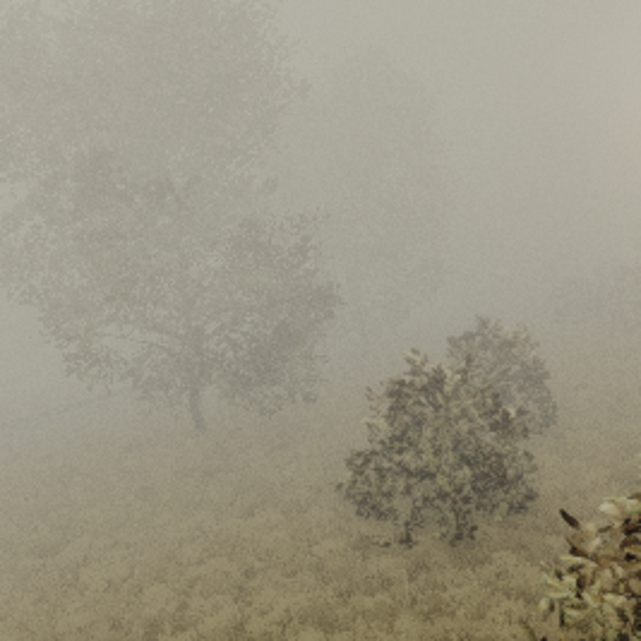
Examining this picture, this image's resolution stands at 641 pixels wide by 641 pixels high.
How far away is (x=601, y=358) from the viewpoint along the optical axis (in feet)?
103

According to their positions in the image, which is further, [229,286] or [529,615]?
[229,286]

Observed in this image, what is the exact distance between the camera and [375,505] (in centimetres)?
1554

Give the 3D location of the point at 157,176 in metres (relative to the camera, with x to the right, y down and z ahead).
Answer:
(-6.14, -5.24, 29.08)

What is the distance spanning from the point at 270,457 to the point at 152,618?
11.0 meters

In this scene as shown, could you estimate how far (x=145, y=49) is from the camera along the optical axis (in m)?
25.6

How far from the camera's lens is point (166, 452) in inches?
1074

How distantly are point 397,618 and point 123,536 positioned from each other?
8.47m

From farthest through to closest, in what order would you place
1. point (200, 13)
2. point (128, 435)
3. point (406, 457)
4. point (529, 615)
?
point (128, 435) > point (200, 13) > point (406, 457) > point (529, 615)

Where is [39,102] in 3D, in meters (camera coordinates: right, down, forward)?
(-8.98, -6.84, 24.91)

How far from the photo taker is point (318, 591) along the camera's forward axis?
12182 millimetres

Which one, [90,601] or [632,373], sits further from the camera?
[632,373]

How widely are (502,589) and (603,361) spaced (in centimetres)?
2101

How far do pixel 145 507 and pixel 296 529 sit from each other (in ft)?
20.9

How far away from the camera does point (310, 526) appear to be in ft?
54.0

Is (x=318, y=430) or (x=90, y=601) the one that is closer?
(x=90, y=601)

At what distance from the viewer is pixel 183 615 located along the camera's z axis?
12936 millimetres

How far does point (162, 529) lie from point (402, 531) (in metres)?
6.03

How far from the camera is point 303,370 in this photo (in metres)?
26.1

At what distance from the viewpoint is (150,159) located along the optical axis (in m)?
28.6

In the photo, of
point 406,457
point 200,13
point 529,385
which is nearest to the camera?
point 406,457
